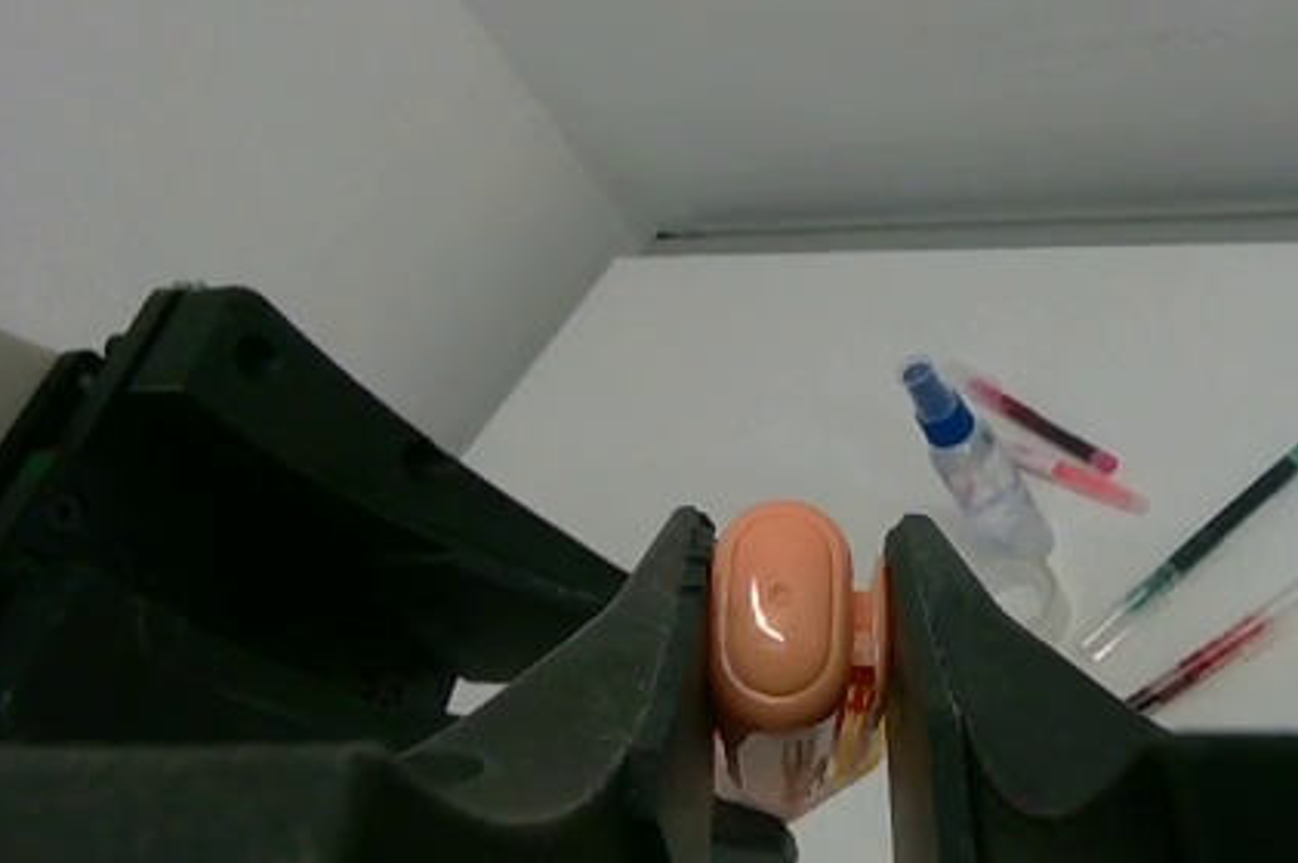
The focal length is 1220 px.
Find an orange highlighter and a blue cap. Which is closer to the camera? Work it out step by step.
Orange highlighter: pixel (793, 636), depth ≈ 11.7 cm
Blue cap: pixel (944, 420), depth ≈ 52.5 cm
Depths: 11.7 < 52.5
Answer: orange highlighter
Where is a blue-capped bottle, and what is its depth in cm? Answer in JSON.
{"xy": [978, 476], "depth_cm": 53.9}
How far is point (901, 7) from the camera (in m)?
0.769
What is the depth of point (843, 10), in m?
0.796
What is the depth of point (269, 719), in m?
0.174
